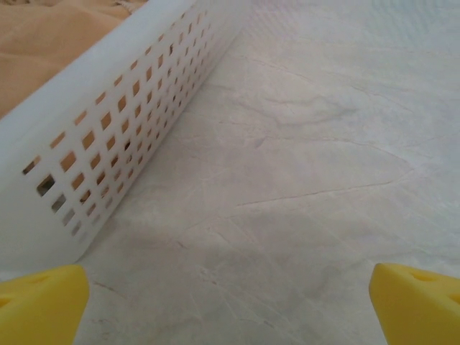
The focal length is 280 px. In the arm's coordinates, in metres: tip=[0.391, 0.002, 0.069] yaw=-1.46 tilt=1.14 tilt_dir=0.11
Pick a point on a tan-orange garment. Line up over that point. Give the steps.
Tan-orange garment: at (43, 36)
Where the gripper would land: (227, 316)
Offset right in the picture ~ -0.084 m
Offset up in the picture ~ 0.098 m
Picture right, in the arm's axes = (cos(yaw), sin(yaw)) = (cos(-1.46), sin(-1.46)) = (0.111, -0.994)
Picture up, in the arm's axes = (-sin(yaw), cos(yaw)) = (0.994, 0.111)
Move = offset right * picture right + offset up * picture up = -0.084 * (0.111, -0.994) + 0.098 * (0.994, 0.111) = (0.088, 0.094) m
Goal = tip + move = (0.391, 0.002) + (0.088, 0.094) = (0.479, 0.096) m
Distance to move = sqrt(0.088**2 + 0.094**2) = 0.129 m
Lined up to begin with (within 0.02 m)? 0.129 >= 0.02, so no
